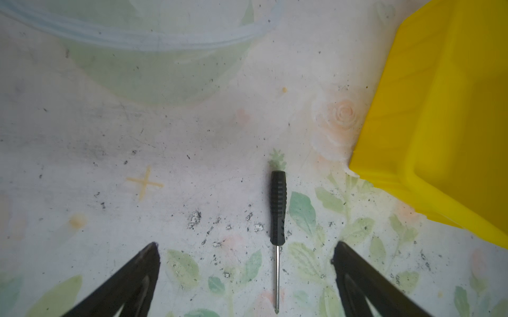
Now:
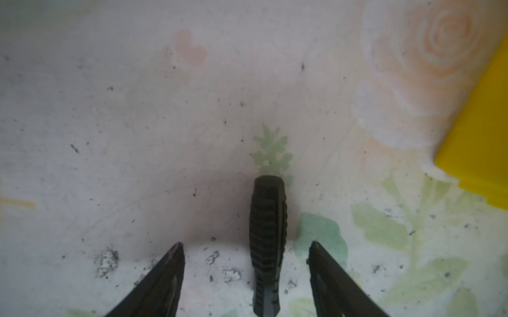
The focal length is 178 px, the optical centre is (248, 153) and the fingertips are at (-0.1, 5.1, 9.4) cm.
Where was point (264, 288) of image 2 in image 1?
[277, 226]
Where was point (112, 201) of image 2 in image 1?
[202, 184]
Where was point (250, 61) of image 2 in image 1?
[267, 121]
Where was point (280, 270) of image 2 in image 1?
[284, 221]
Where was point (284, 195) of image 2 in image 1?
[285, 179]
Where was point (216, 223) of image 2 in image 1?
[251, 196]
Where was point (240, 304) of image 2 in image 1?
[262, 246]
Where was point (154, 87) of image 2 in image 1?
[227, 130]
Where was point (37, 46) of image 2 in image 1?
[180, 112]
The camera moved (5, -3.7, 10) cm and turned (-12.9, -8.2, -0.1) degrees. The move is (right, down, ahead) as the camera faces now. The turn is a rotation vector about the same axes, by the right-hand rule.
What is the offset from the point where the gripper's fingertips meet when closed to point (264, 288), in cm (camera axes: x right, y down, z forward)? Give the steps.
Same point in image 1: (277, 226)
Lens distortion: small
Without the rotation = (277, 226) rotated by (12.9, 8.2, 0.1) degrees = (301, 184)
Shift in y = 184 - 288 = -104 px
Pixels from centre = 184 - 153 = 31 px
Depth = (focal length * move down - pixels from centre * move ahead) / shift = (178 * (-3.7) - 31 * 10) / (-104) = (-658.6 - 310) / (-104) = -968.6 / (-104) = 9.3 cm
Right of the camera ≈ 0.9 cm
Down from the camera ≈ 6.6 cm
From the fingertips = (right, down, depth) - fingertips = (0.9, 6.6, 9.3) - (-0.1, 5.1, 9.4) = (1.0, 1.5, -0.1) cm
Between the fingers? maybe
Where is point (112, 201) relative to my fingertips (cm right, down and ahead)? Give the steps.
Same point in image 1: (202, 184)
Lens distortion: small
Without the rotation = (202, 184) rotated by (12.9, 8.2, 0.1) degrees = (229, 143)
Shift in x = 229 - 112 = 117 px
Pixels from centre = 229 - 248 = -19 px
Depth = (focal length * move right - pixels from centre * move ahead) / shift = (178 * 5 - (-19) * 10) / 117 = (890 - (-190)) / 117 = 1080 / 117 = 9.2 cm
Right of the camera ≈ -7.0 cm
Down from the camera ≈ 2.3 cm
From the fingertips = (right, down, depth) - fingertips = (-7.0, 2.3, 9.2) - (-0.1, 5.1, 9.4) = (-6.9, -2.8, -0.2) cm
Between the fingers? no
